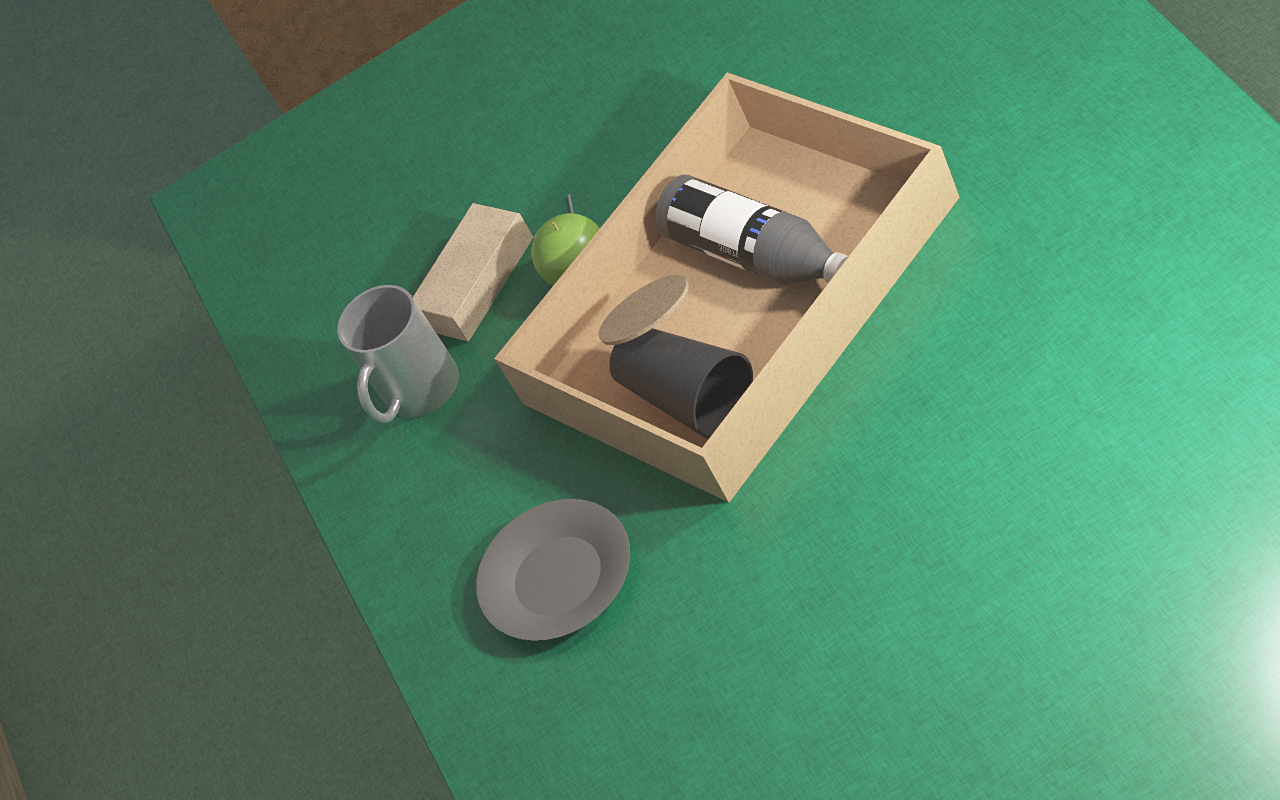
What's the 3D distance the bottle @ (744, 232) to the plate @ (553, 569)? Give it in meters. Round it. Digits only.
0.4

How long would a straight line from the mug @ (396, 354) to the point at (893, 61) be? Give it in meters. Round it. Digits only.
0.6

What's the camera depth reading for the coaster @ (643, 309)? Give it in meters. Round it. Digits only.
2.3

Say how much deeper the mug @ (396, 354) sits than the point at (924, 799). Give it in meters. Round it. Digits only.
0.4

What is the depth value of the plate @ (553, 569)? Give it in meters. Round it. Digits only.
2.2

